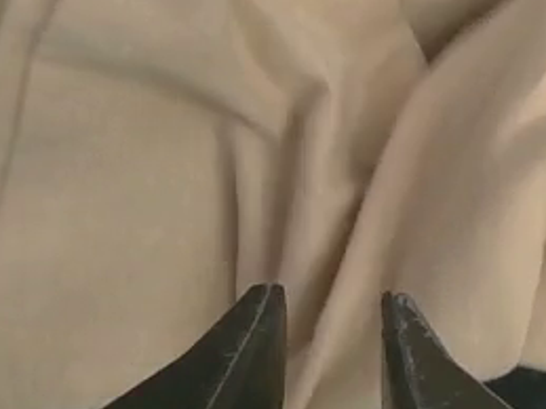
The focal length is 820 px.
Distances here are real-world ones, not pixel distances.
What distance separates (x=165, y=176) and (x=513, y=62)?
4.43 inches

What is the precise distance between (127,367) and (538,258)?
0.135m

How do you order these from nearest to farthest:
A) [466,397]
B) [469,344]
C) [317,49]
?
[466,397] → [469,344] → [317,49]

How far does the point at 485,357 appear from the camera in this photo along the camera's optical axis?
0.222m

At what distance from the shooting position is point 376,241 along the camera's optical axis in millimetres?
248

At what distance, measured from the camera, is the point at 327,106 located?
0.833 feet

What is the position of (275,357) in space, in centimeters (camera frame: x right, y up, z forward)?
(0.1, -2.0, 10.7)

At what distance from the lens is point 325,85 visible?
25.3 centimetres

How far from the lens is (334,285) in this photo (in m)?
0.254

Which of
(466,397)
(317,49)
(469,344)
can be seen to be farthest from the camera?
(317,49)

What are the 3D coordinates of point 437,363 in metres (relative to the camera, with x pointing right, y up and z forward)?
(0.021, -0.020, 0.103)

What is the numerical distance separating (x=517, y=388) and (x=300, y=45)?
0.629 feet

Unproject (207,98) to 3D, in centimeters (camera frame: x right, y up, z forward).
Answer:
(-1.9, 3.3, 25.5)

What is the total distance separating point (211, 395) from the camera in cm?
9.5

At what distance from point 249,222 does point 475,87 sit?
0.274 feet

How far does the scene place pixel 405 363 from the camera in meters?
0.103

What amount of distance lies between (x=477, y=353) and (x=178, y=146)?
111 mm

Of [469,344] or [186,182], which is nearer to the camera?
[469,344]

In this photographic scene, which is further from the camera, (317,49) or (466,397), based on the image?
(317,49)

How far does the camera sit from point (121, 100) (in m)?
0.251

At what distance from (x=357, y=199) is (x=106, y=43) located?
0.090 m

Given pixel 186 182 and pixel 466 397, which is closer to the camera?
pixel 466 397

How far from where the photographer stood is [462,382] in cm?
9.7
